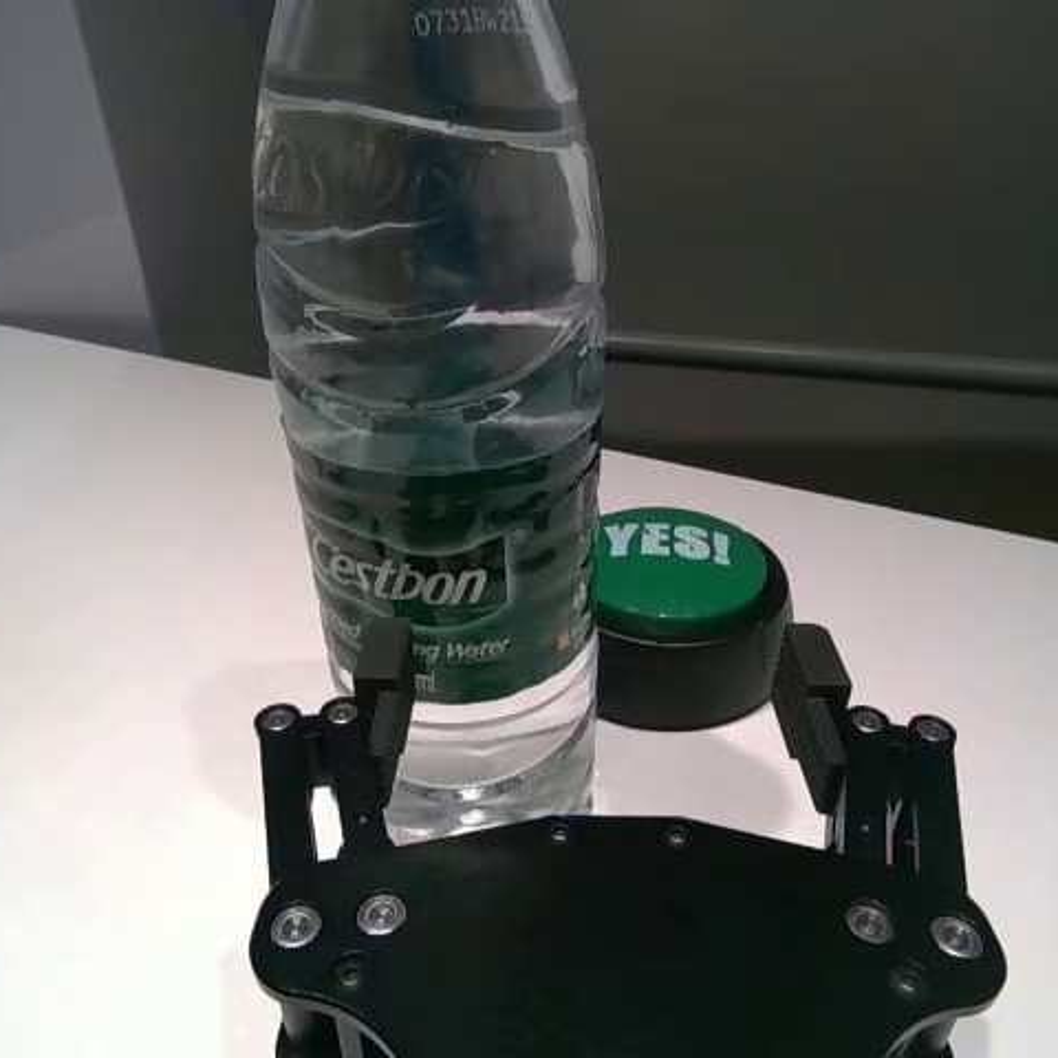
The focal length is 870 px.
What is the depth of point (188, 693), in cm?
28.3
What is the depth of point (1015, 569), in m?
0.336
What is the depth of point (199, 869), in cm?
22.6
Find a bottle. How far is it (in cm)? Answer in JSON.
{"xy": [435, 397], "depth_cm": 14.5}
